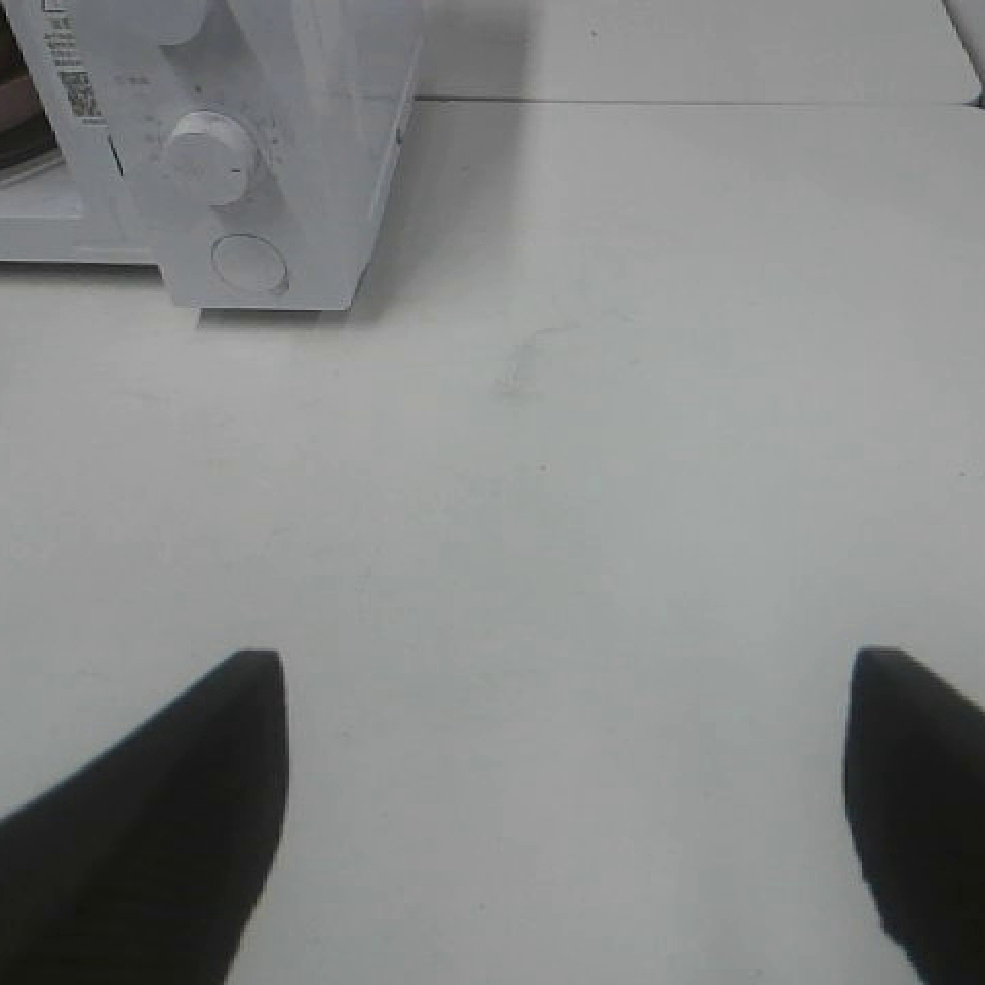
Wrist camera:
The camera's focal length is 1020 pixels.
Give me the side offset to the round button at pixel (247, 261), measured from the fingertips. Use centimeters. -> 14.9 centimeters left
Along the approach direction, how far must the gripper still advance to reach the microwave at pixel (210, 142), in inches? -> approx. 14.2 inches
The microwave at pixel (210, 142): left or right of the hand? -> left
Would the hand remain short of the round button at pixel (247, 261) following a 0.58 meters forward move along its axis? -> no
